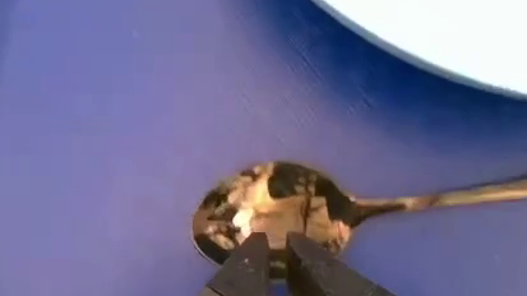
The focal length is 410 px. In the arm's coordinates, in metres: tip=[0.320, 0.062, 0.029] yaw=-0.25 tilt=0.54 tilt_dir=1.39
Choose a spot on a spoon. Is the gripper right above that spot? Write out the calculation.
Spoon: pixel (281, 198)
Spot straight below the gripper: (272, 259)
Gap right in the image ~ 0.004 m
Gap up in the image ~ 0.021 m
Image right, in the arm's axes = (cos(yaw), sin(yaw)) = (cos(-0.25), sin(-0.25)) = (0.969, -0.247)
Image up, in the arm's axes = (-sin(yaw), cos(yaw)) = (0.247, 0.969)
Move = gap right * image right + gap up * image up = 0.004 * (0.969, -0.247) + 0.021 * (0.247, 0.969) = (0.009, 0.019) m
New position = tip + move = (0.320, 0.062) + (0.009, 0.019) = (0.329, 0.081) m
Length of the move = sqrt(0.009**2 + 0.019**2) = 0.021 m
Lined up (within 0.02 m)? 0.021 >= 0.02, so no
